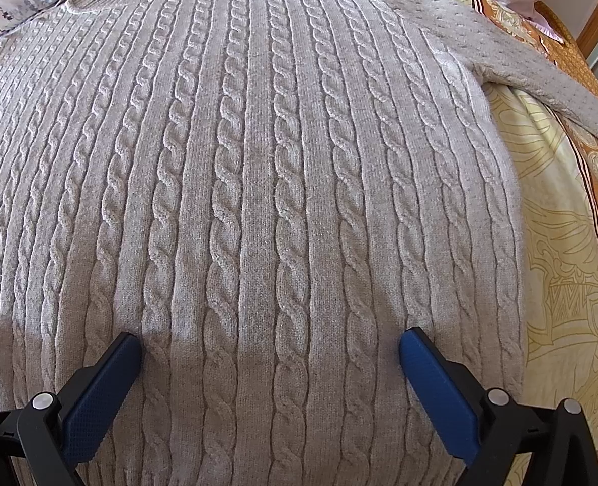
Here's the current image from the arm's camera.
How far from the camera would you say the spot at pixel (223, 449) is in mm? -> 90
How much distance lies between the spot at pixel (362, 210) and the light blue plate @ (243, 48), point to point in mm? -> no light blue plate in view
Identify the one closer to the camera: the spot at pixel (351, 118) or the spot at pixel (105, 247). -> spot at pixel (105, 247)
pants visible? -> no
